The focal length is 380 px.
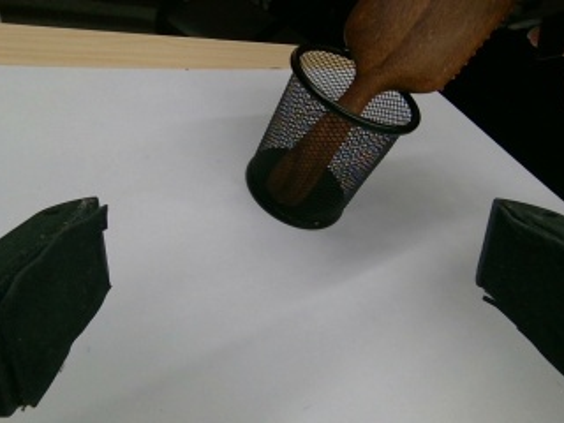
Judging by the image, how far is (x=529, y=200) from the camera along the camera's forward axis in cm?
46.3

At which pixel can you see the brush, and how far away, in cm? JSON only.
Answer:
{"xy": [413, 43], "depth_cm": 24.8}

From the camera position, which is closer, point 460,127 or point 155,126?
point 155,126

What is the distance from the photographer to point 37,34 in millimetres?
347

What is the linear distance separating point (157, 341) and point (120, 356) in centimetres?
1.9

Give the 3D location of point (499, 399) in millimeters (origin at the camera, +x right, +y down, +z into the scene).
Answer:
(140, 121, 250)

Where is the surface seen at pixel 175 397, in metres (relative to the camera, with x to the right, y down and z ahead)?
(-0.050, 0.087, 0.176)

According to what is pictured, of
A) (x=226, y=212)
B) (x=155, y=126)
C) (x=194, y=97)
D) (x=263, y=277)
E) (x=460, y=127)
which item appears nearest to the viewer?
(x=263, y=277)

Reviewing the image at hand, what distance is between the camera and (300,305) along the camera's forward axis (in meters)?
0.237

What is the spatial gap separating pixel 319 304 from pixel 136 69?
0.841ft

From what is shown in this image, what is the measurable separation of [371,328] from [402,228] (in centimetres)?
11.2

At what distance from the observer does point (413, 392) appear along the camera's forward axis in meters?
0.228

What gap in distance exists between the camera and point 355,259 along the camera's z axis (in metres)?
0.282

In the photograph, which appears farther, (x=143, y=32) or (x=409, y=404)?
(x=143, y=32)

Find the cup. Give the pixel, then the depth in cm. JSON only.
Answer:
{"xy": [286, 131], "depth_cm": 24.4}

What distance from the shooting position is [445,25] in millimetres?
243

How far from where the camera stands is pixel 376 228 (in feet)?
1.033

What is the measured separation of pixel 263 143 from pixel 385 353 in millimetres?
160

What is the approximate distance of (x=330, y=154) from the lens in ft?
0.769
